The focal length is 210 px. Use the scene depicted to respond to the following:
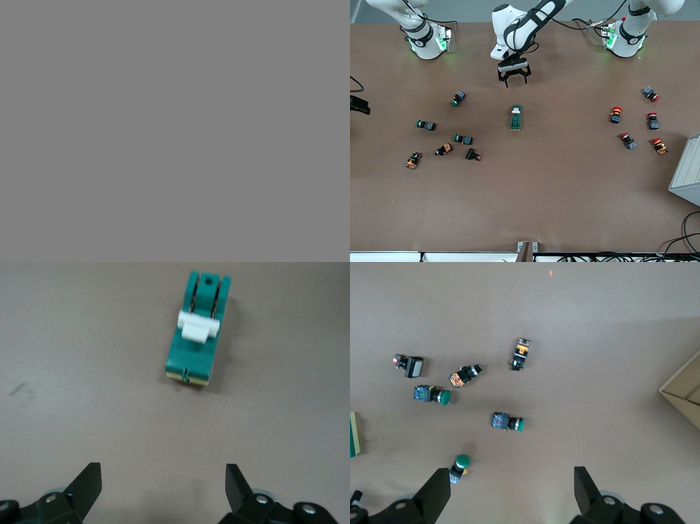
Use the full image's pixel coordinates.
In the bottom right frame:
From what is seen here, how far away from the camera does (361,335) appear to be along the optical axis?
49.9 cm

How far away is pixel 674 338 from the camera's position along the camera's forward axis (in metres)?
0.498

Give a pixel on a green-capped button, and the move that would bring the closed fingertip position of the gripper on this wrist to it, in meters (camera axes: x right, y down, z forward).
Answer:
(460, 465), offset (-0.160, 0.127, 0.386)

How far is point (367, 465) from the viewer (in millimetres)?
588

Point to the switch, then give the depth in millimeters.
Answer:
(353, 434), 549 millimeters

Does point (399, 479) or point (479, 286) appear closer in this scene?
point (479, 286)

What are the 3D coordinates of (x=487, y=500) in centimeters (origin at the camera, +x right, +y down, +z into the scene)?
(-11.5, 31.4, 61.7)

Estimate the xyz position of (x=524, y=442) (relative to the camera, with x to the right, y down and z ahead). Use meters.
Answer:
(-0.004, 0.130, 0.569)

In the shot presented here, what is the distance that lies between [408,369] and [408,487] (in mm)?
355

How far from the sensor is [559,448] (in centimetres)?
57.3

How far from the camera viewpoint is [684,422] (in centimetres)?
55.2

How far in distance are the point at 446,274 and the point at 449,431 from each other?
380 mm

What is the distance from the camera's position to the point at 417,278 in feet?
1.537

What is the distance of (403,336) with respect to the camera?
50.0cm

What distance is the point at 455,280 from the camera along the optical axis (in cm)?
46.9

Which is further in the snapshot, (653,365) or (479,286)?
(653,365)

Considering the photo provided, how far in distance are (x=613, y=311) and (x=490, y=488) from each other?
56.6cm

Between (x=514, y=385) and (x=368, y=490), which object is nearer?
(x=514, y=385)

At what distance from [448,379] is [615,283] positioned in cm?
45.2
